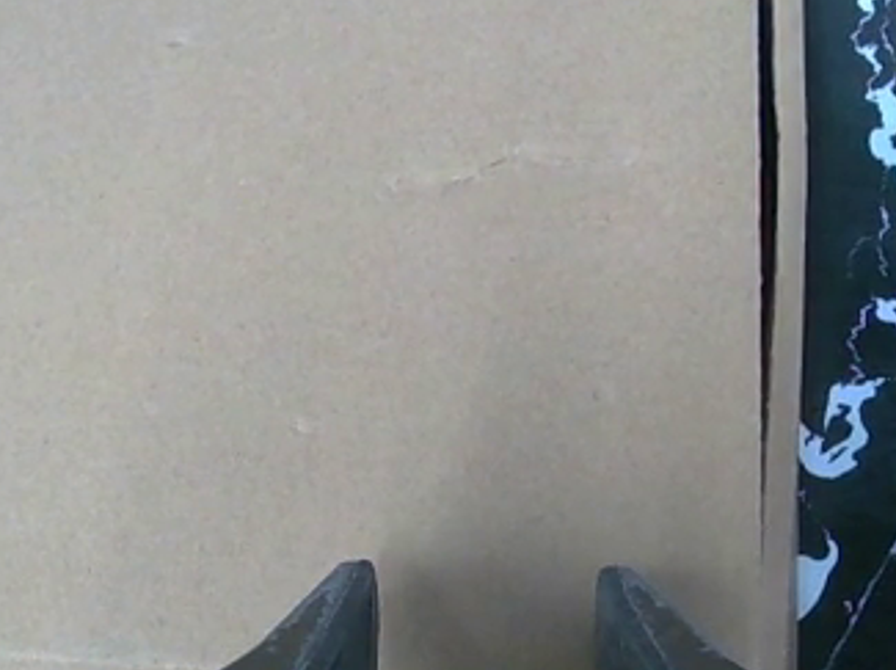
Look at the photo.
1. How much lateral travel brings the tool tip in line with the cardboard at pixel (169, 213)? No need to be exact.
Roughly 62 mm to the left for the cardboard at pixel (169, 213).
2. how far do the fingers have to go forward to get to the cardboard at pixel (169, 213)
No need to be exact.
Around 91 mm forward.
